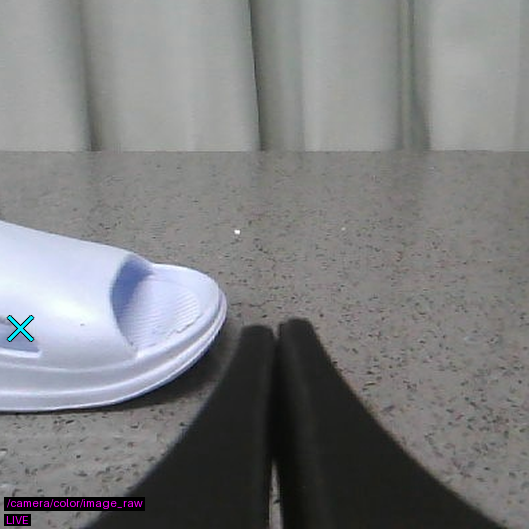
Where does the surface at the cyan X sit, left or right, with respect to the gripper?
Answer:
left
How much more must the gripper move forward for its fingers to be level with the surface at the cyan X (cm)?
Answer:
13.0
